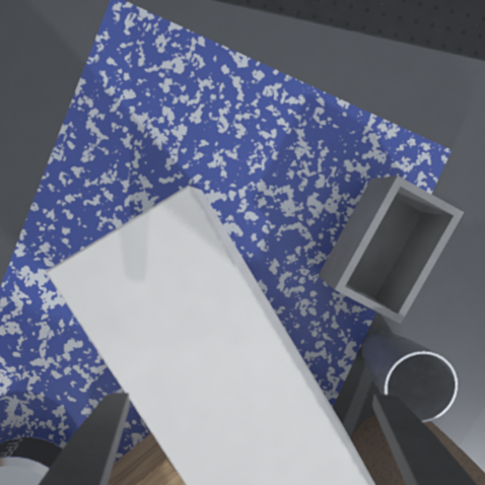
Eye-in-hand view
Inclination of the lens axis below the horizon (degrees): 83
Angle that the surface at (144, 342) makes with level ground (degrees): 0
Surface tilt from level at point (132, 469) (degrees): 90
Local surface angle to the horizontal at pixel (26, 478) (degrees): 0
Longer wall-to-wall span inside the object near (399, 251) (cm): 7
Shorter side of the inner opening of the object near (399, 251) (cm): 4
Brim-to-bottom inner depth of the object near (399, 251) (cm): 4
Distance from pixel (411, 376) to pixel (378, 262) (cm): 9
